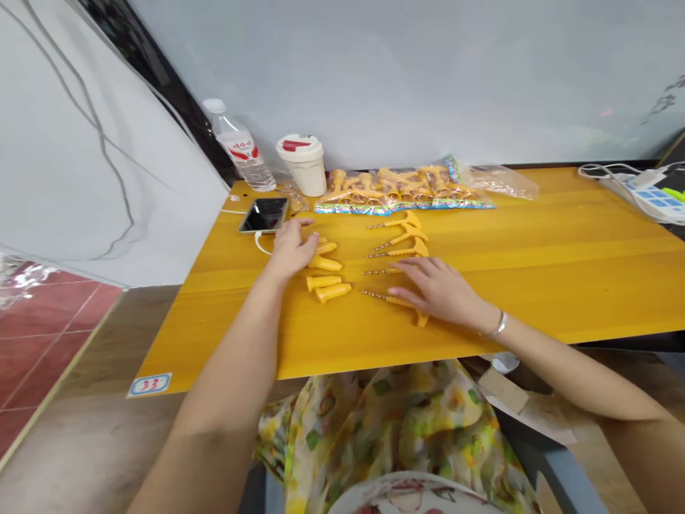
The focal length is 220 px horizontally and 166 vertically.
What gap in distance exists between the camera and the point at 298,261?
354 millimetres

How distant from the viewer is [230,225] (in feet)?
1.727

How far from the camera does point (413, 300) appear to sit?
0.296 meters

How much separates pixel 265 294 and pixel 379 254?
20.9 centimetres

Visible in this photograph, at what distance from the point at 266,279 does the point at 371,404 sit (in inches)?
14.94

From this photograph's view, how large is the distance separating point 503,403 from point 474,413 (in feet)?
1.315

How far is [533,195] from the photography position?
19.35 inches

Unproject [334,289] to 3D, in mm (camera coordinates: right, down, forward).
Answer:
(-11, 69, 371)

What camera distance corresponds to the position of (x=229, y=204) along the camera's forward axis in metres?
0.582

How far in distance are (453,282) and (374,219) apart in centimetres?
26.8

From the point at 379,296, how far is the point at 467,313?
0.458 ft

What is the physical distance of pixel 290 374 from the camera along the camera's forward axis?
320mm

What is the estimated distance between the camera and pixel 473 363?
81.6 cm

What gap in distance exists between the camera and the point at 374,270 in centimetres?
40.1

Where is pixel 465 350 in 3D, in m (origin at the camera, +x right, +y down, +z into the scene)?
(0.175, 0.176, 0.295)

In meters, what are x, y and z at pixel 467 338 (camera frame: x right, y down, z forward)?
(0.182, 0.157, 0.302)

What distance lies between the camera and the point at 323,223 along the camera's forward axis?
1.652 feet

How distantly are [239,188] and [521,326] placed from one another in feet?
2.291
